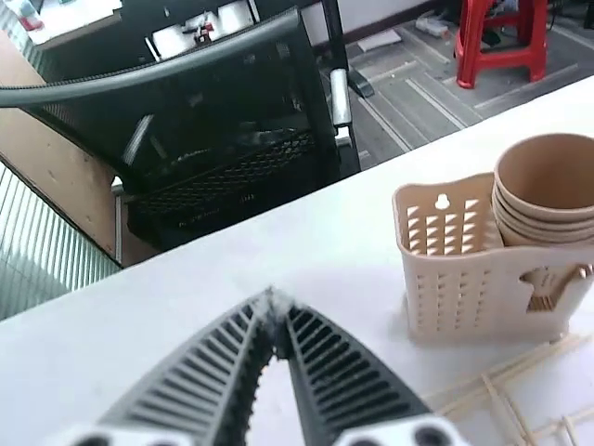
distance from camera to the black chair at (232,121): 0.733 metres
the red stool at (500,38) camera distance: 1.703 metres
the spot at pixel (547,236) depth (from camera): 0.273 metres
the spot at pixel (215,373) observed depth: 0.093 metres
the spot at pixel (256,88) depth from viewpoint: 0.650 metres
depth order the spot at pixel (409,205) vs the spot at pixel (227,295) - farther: the spot at pixel (227,295)
